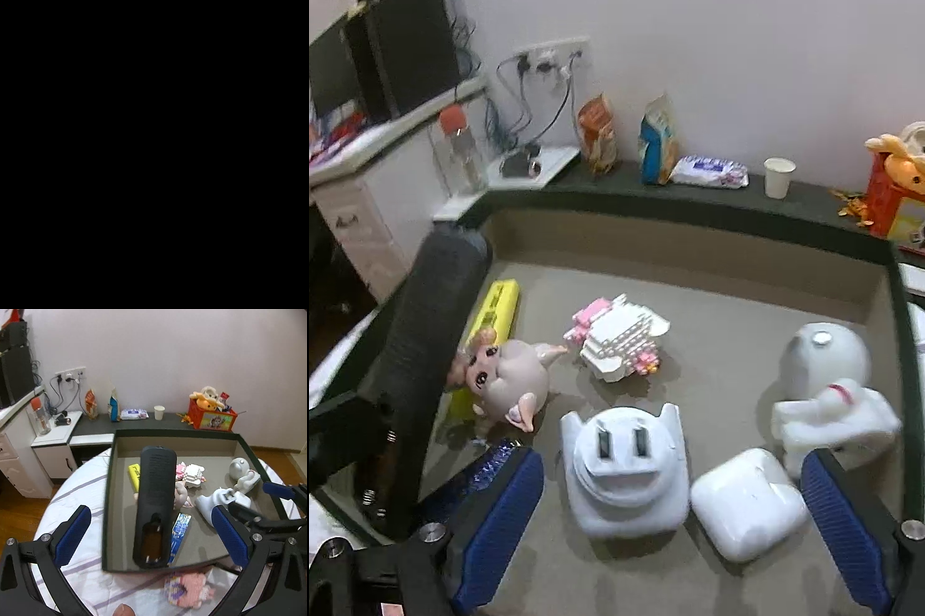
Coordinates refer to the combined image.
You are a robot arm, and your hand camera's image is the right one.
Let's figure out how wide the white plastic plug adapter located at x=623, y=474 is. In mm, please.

49 mm

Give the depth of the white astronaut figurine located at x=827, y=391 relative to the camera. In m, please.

0.142 m

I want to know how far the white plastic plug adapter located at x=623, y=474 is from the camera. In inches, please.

4.9 in

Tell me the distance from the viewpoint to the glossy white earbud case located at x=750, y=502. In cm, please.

14.5 cm

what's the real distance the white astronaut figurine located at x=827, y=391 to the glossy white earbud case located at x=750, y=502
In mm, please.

55 mm

